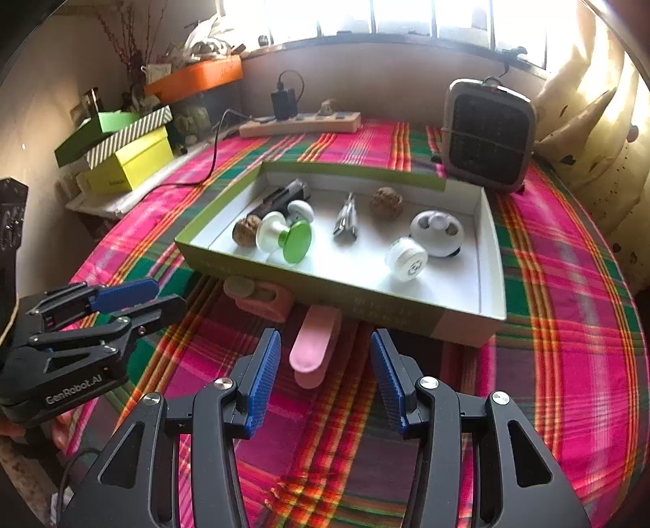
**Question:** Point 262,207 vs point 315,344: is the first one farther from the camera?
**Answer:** yep

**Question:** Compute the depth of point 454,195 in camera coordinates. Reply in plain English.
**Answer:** Close to 20.9 centimetres.

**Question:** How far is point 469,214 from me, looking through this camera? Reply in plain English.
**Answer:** Maybe 21.5 centimetres.

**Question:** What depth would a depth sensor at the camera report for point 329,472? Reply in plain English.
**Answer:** Maybe 9.9 centimetres.

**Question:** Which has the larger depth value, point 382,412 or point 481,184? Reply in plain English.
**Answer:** The more distant is point 481,184.

